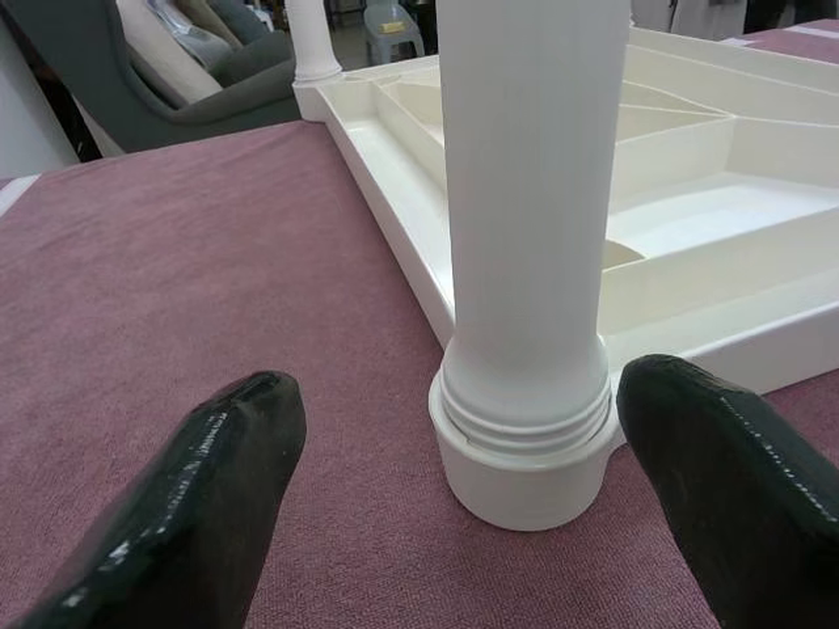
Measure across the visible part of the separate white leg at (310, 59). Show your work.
Physical size ≈ 3.9 cm
Endpoints: (296, 61), (334, 57)
Size in pixels = √((334 - 296)² + (61 - 57)²) = 38 px
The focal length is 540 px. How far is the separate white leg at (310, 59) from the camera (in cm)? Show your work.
Depth = focal length × physical size / size in pixels = 540 × 3.9 / 38 = 55.4 cm
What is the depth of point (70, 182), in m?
0.486
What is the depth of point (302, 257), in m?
0.313
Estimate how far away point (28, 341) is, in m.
0.278
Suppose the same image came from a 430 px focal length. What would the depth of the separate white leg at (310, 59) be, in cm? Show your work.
Depth = focal length × physical size / size in pixels = 430 × 3.9 / 38 = 44.1 cm
